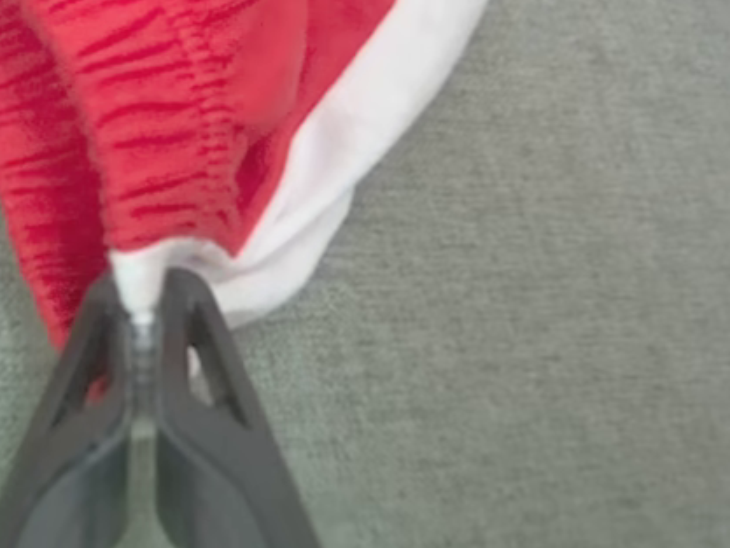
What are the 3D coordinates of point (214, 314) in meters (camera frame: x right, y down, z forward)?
(-0.017, 0.005, 0.095)

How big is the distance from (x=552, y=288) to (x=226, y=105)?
0.217 ft

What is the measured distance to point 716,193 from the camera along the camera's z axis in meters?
0.179

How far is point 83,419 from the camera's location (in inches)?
3.07

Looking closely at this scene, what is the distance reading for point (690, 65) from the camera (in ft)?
0.630

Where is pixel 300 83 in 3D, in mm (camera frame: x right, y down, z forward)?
(-10, -29, 131)

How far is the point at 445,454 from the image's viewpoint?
0.422 feet

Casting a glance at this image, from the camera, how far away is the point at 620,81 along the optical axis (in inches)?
7.07

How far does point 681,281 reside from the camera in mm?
165

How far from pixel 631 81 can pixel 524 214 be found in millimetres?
45

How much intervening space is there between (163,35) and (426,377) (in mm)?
62

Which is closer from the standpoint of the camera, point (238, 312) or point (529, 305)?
point (238, 312)

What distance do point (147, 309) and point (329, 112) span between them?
5.0cm

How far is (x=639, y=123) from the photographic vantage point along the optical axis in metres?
0.177

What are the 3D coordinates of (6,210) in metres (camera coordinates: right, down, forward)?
(-0.047, -0.008, 0.106)

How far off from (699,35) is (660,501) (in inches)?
4.04

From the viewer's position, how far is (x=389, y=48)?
14.3cm

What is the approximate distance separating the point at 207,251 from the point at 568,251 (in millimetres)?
70

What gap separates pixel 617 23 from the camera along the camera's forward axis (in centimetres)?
18.7
